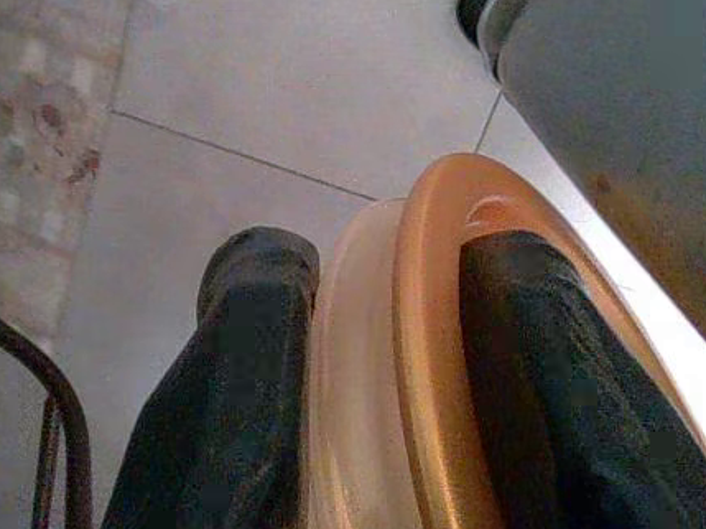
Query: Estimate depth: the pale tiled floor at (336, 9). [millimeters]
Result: Around 539 millimetres
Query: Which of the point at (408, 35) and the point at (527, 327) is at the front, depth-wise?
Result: The point at (527, 327)
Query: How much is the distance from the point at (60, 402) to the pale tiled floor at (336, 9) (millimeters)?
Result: Around 464 millimetres
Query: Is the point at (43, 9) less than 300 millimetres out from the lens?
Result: No
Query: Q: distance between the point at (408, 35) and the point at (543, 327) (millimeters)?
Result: Around 524 millimetres
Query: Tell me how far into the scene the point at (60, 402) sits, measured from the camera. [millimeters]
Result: Around 665 millimetres
